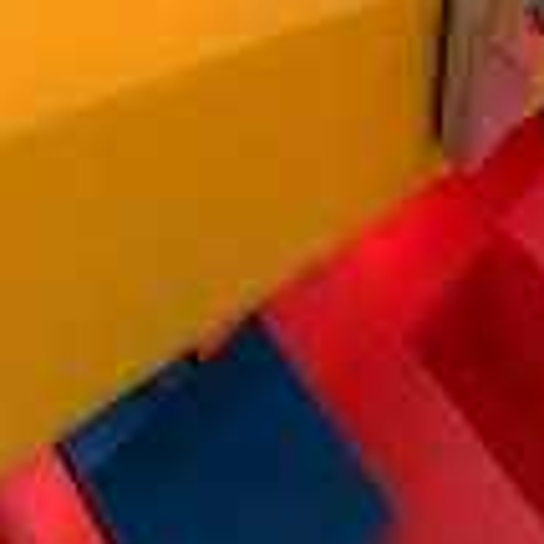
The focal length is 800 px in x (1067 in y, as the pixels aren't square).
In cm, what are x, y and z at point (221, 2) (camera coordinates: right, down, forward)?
(-0.6, -2.4, 9.3)

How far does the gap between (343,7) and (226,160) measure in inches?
0.82

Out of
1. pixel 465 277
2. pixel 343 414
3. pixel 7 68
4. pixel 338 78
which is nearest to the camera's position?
pixel 7 68

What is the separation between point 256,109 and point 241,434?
0.119 feet

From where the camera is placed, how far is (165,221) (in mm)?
93

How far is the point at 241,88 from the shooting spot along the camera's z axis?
0.299 ft

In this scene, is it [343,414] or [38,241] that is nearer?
[38,241]

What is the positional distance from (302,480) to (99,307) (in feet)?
0.12

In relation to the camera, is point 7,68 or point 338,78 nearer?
point 7,68

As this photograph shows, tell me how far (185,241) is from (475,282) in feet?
0.41

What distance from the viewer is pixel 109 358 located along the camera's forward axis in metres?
0.10

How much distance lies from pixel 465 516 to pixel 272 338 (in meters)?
0.07

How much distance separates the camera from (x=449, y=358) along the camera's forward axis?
0.22 metres

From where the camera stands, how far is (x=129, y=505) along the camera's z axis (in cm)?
11.0

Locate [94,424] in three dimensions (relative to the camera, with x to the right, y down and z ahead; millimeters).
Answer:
(-24, 16, 113)

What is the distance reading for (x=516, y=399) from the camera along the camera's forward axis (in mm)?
215

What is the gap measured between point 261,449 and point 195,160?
3.5cm

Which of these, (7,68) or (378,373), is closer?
(7,68)

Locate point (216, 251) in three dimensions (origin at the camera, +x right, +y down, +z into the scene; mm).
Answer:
(-7, -2, 102)

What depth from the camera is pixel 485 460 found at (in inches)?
6.46

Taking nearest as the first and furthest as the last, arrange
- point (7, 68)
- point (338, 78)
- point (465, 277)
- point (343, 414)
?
point (7, 68)
point (338, 78)
point (343, 414)
point (465, 277)

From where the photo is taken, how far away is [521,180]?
0.20 meters

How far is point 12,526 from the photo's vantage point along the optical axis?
17.6 cm
